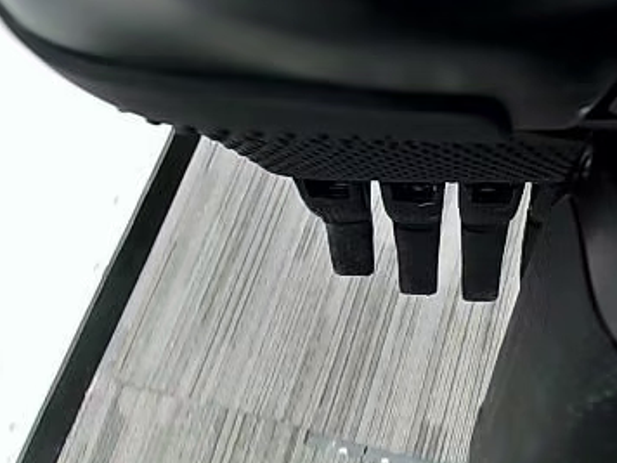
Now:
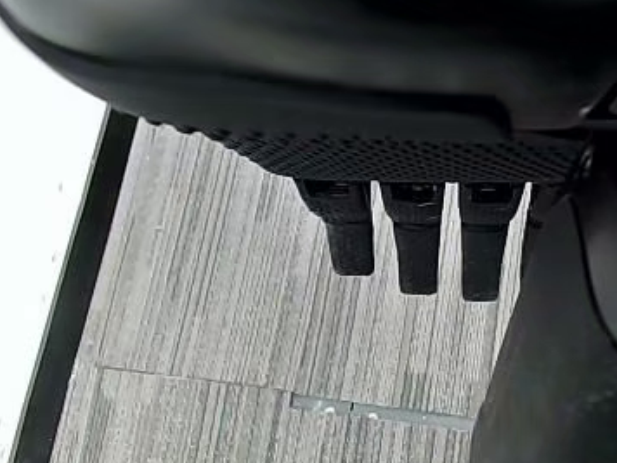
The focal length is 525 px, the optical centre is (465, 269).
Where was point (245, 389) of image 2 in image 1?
[261, 421]
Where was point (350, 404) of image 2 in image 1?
[364, 448]
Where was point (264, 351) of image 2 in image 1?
[285, 385]
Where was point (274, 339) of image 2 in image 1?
[297, 375]
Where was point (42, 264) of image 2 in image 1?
[82, 276]
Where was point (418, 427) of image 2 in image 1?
out of view
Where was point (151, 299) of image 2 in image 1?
[181, 322]
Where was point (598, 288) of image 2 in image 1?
on the gripper
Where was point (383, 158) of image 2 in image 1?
on the gripper
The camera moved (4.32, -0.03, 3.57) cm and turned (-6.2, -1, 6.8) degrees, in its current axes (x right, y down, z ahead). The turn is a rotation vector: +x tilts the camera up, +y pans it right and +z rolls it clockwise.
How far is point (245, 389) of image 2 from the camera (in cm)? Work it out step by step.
In image 1: (261, 421)
Lens distortion: small
Without the rotation = (261, 421) rotated by (6.2, 1, -6.8) degrees = (292, 382)
Parallax in x = 292 - 245 = 47 px
Pixels from centre = 292 - 465 = -173 px
Depth = (focal length * move right - pixels from centre * move ahead) / parallax = (525 * 4.32 - (-173) * 3.57) / 47 = (2268 - (-617.61)) / 47 = 2885.61 / 47 = 61.4 cm
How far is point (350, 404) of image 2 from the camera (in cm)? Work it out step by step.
In image 1: (364, 448)
Lens distortion: small
Without the rotation = (364, 448) rotated by (6.2, 1, -6.8) degrees = (394, 396)
Parallax in x = 394 - 350 = 44 px
Pixels from centre = 394 - 465 = -71 px
Depth = (focal length * move right - pixels from centre * move ahead) / parallax = (525 * 4.32 - (-71) * 3.57) / 44 = (2268 - (-253.47)) / 44 = 2521.47 / 44 = 57.3 cm
